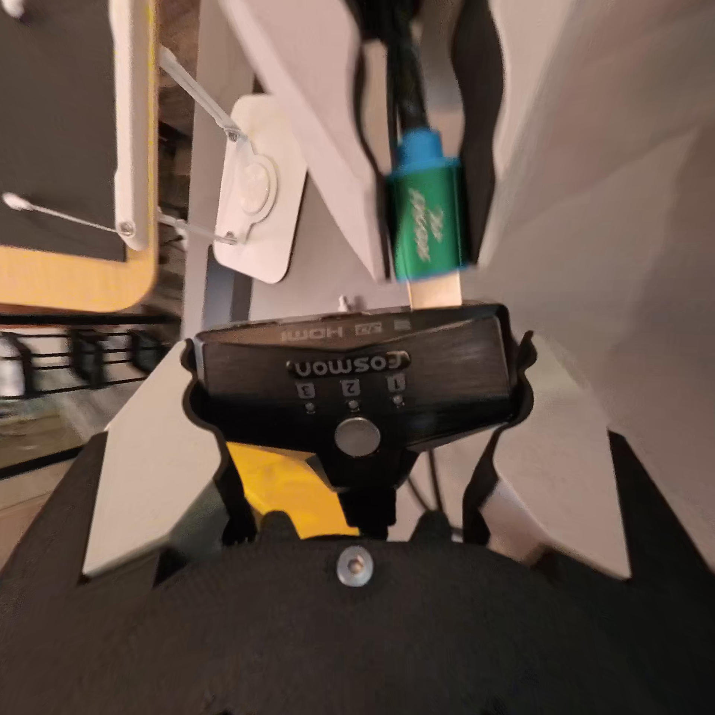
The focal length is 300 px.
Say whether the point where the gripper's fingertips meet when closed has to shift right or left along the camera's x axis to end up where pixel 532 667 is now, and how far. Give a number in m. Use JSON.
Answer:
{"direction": "right", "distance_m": 0.023}

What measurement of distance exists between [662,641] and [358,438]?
6.8 cm

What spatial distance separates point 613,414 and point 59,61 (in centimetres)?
51.9

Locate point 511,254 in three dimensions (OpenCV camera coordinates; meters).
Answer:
(0.134, -0.090, 0.262)

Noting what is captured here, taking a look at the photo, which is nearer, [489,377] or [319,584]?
[319,584]

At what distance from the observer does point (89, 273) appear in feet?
0.907

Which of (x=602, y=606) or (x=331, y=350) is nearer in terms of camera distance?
(x=602, y=606)

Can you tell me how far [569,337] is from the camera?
24.5 cm

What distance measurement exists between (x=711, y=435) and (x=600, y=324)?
10.1cm

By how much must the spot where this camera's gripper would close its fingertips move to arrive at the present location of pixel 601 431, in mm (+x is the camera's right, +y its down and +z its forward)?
(64, 35, -73)

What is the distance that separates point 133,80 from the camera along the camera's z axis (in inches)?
9.40

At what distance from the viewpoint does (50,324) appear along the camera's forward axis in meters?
1.444

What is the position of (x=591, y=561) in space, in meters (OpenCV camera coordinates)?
(0.042, 0.036, 0.053)

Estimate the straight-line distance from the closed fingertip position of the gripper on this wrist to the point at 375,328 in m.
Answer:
0.068

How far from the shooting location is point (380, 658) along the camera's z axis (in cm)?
4.0

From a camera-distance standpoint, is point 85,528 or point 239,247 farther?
point 239,247

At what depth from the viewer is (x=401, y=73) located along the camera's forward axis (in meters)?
0.070

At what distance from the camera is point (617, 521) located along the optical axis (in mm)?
59

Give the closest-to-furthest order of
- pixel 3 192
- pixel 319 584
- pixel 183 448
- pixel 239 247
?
1. pixel 319 584
2. pixel 183 448
3. pixel 3 192
4. pixel 239 247

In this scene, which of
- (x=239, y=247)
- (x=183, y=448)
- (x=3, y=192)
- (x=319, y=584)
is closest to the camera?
(x=319, y=584)

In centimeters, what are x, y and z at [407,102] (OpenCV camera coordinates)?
(1.2, -6.0, 7.1)

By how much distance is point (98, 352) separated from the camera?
1597 millimetres

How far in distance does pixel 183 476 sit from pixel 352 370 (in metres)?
0.048

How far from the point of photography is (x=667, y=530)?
5.8 cm

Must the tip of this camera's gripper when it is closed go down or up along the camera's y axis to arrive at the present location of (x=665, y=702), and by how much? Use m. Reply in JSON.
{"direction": "down", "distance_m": 0.061}

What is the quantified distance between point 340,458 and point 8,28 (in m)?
0.408

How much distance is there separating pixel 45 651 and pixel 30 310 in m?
2.736
